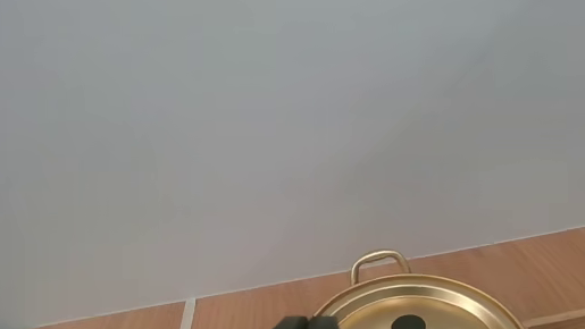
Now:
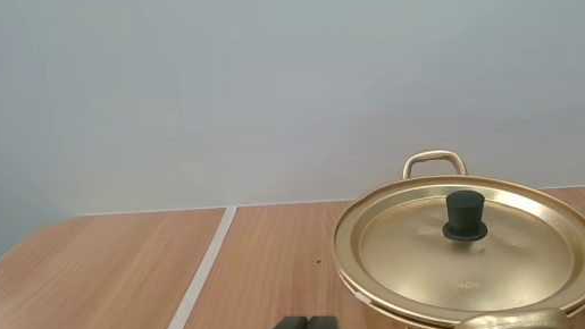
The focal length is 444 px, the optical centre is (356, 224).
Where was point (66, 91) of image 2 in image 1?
[5, 216]
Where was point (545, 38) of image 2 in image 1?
[469, 120]
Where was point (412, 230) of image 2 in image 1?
out of view
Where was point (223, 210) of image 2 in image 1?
[182, 304]
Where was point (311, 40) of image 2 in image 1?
[250, 145]
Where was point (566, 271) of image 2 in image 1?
out of view
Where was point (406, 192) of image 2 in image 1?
[355, 300]
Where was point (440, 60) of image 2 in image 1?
[374, 150]
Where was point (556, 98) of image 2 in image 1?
[485, 169]
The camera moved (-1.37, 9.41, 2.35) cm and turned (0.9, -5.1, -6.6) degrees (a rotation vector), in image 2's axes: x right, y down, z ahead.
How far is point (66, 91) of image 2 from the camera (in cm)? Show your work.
In image 1: (5, 216)
Lens distortion: small
Corrected for the turn = (5, 216) rotated by (-0.9, 5.1, 6.6) degrees = (68, 188)
Shift in y = 188 - 91 = 97 px
Pixels from centre = 188 - 224 = -36 px
Depth = (focal length * move down - pixels from centre * move ahead) / shift = (444 * 9.41 - (-36) * 2.35) / 97 = (4178.04 - (-84.6)) / 97 = 4262.64 / 97 = 43.9 cm
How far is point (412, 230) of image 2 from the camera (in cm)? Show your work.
In image 1: out of view, so can't triangulate
Depth ≈ 29.3 cm
